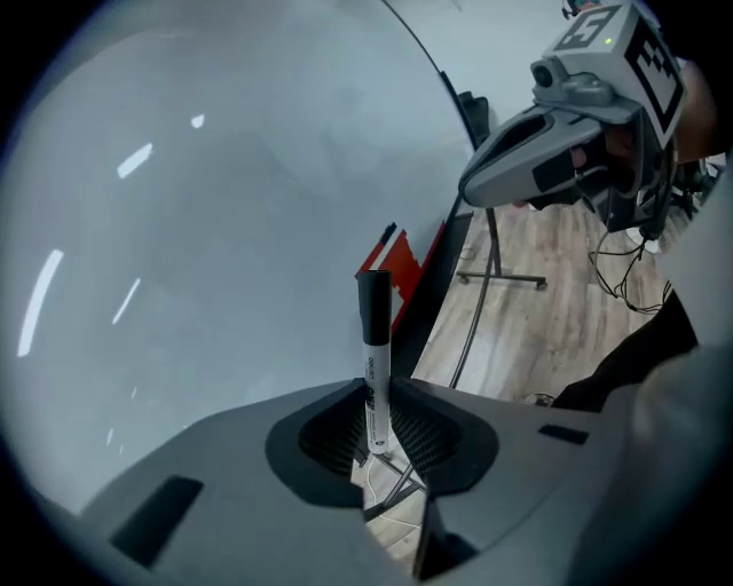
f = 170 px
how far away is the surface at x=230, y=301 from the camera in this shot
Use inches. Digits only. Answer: 4.1
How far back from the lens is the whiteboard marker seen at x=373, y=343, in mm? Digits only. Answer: 98
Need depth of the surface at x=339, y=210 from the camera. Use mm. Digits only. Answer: 157
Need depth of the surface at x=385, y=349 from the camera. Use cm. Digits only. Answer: 9.9
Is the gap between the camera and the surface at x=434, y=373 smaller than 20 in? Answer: No
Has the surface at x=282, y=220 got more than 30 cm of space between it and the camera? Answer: No
